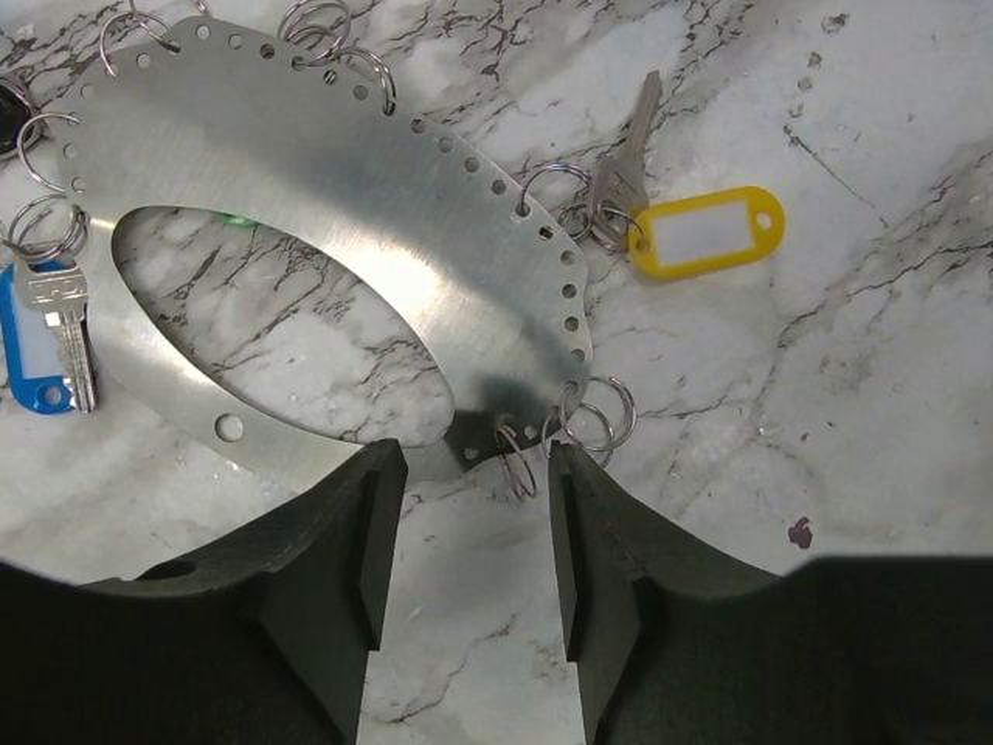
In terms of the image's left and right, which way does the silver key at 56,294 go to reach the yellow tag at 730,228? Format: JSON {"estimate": "right"}
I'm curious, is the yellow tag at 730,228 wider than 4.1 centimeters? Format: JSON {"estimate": false}
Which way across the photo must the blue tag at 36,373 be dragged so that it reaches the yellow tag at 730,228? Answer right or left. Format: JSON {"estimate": "right"}
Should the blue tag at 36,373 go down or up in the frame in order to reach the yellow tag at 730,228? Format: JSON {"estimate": "up"}
